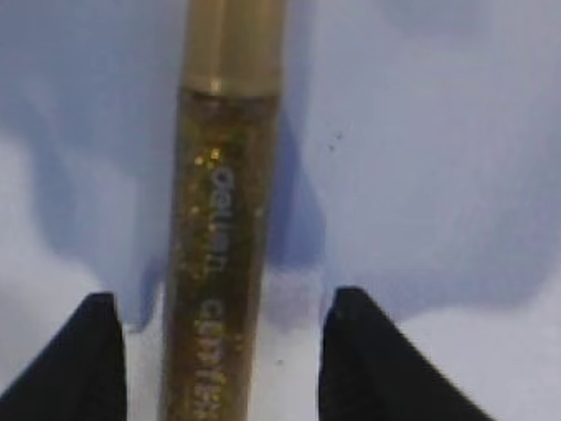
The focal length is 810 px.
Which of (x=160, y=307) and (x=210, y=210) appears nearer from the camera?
(x=210, y=210)

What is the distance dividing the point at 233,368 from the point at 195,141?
3.8 centimetres

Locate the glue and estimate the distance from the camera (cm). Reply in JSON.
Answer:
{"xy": [225, 193], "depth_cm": 11.3}

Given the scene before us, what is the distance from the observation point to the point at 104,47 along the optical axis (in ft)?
0.387

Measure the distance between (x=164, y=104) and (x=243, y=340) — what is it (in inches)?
1.49

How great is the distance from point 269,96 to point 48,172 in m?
0.041

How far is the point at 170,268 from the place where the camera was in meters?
0.121

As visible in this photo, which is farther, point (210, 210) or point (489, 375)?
point (489, 375)

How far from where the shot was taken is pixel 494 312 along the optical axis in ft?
0.429

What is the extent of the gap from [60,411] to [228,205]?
39 mm

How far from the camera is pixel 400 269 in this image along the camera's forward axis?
0.424 feet

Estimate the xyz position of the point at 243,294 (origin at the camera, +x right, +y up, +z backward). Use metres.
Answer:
(-0.006, -0.012, -0.121)

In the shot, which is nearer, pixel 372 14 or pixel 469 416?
pixel 469 416

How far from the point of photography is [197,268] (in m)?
0.117

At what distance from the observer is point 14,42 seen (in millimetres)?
119

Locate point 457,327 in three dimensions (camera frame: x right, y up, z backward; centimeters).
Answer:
(2.8, -1.8, -13.3)

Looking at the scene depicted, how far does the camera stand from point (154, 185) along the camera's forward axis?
12.6 cm

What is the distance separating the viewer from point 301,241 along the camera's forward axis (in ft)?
0.422
